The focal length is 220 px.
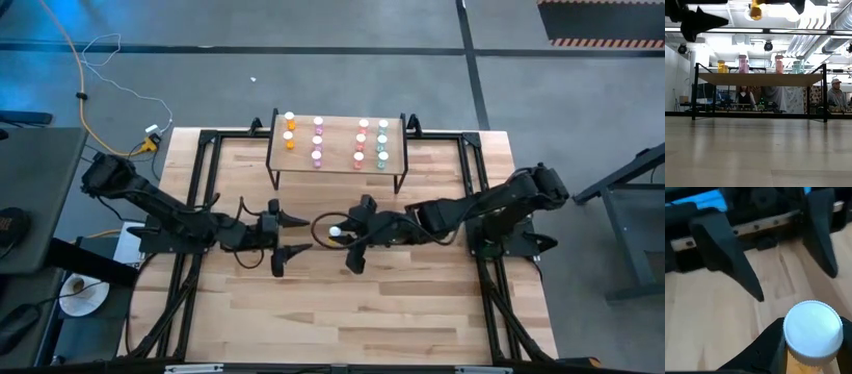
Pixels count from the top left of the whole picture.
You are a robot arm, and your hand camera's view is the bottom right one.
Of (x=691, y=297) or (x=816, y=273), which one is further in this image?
(x=691, y=297)

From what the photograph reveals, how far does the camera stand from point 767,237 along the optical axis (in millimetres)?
187

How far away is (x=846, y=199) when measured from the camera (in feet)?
0.60

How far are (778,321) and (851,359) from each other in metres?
0.04

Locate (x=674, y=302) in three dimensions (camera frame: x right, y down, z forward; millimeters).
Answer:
(-183, 50, 507)

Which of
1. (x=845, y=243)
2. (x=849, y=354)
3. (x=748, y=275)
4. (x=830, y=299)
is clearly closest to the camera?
(x=849, y=354)

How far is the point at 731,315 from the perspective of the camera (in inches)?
17.39

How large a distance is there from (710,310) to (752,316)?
0.315 feet

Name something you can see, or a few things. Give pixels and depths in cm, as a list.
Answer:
- white cap [813,329]: 8.7 cm

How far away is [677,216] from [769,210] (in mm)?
72

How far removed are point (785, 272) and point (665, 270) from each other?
313 millimetres

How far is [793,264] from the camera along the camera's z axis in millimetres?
493

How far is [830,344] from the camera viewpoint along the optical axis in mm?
83

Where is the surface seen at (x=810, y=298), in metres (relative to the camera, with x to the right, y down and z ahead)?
(0.104, 0.036, 0.415)

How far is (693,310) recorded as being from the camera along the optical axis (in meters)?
0.48

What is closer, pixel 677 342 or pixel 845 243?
pixel 677 342

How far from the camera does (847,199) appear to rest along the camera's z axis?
18.5 cm

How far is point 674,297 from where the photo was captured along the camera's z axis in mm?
520
